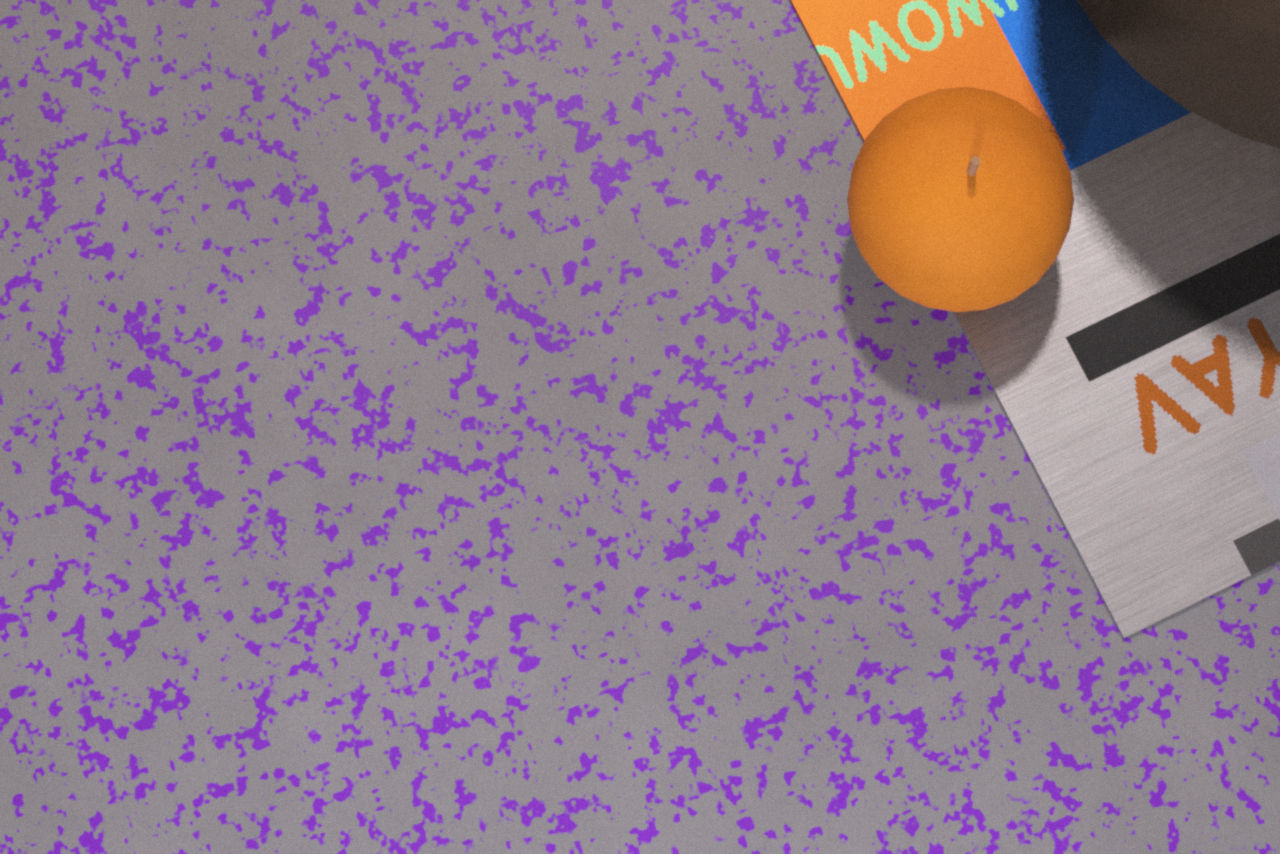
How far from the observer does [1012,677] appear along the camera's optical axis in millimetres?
810

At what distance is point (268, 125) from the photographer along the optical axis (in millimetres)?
841

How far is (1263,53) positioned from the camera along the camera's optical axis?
0.769m

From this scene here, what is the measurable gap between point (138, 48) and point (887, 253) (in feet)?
0.756

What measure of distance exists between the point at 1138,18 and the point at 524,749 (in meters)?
0.267

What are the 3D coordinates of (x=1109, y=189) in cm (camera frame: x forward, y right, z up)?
(83.5, 13.5, 6.9)

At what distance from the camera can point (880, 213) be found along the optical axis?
2.577ft

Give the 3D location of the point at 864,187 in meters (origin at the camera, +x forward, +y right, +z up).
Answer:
(0.791, 0.061, 0.065)

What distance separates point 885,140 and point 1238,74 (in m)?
0.099

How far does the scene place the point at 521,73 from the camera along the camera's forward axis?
84.4 cm

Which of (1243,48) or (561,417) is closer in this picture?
(1243,48)

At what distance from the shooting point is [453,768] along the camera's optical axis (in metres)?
0.806

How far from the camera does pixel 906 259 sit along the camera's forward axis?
786mm

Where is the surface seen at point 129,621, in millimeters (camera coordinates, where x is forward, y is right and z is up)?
(814, -144, -55)

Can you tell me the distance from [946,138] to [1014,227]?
0.030 metres

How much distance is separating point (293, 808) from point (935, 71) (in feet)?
0.919

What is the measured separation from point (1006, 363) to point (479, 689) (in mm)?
176

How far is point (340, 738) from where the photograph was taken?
2.650 feet

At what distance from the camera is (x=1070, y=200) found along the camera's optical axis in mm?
794
